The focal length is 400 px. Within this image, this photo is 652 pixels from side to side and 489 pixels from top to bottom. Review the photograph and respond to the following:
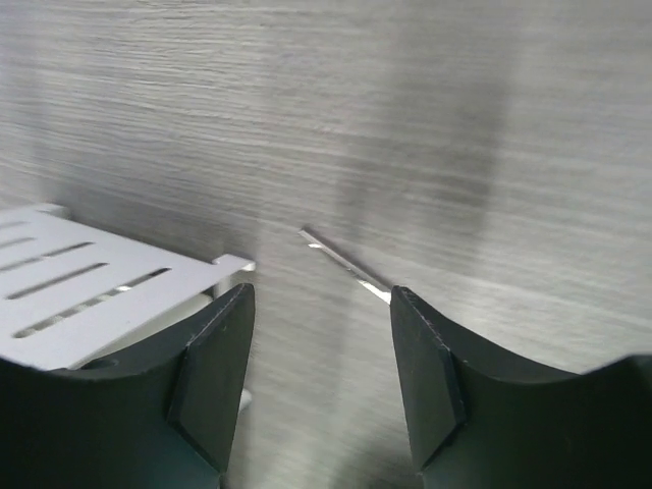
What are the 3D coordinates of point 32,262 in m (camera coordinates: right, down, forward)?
(-0.159, 0.010, 0.213)

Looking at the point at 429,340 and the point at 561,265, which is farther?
the point at 561,265

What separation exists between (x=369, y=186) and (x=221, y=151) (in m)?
0.089

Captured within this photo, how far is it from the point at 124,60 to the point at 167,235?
109 millimetres

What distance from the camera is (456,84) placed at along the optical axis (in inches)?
6.60

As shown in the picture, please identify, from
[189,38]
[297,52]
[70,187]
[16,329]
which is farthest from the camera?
[70,187]

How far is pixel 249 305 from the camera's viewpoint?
0.139 meters

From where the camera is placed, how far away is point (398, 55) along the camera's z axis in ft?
0.570

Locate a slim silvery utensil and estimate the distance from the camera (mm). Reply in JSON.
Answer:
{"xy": [346, 267], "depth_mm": 214}

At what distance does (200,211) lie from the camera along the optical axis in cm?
24.6

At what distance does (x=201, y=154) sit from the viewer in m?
0.233

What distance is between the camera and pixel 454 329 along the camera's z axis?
98mm

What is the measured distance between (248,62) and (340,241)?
10.4 cm

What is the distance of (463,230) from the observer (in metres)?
0.184

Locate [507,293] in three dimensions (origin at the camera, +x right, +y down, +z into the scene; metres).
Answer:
(0.084, 0.023, 0.184)

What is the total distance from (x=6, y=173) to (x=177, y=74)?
7.93 inches

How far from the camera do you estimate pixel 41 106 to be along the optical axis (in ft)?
0.912

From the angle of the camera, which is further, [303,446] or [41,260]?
[303,446]
